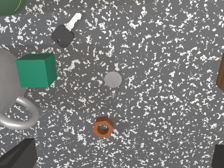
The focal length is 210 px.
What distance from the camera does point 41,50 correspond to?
27.3 cm

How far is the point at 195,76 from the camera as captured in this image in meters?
0.270

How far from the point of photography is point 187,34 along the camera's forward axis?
25.2 centimetres

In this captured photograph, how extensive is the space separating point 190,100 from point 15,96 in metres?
0.225

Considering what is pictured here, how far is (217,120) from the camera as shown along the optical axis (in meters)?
0.289

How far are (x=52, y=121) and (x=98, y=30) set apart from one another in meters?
0.145

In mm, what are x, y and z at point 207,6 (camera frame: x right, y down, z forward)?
(110, -90, 239)

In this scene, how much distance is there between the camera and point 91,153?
0.324 m

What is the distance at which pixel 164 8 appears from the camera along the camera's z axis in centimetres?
24.4

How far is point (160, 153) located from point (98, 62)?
16.6 centimetres

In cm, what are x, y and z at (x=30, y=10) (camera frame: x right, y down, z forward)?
(-9.6, -8.7, 25.6)

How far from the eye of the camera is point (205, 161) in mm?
315

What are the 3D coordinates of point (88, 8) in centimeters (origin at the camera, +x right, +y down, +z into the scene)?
(-2.8, -8.9, 25.0)

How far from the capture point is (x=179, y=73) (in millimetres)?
270

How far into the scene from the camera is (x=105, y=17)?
0.828ft

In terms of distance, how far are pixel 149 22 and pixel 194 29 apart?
0.180 feet

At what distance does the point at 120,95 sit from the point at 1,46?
0.164 m
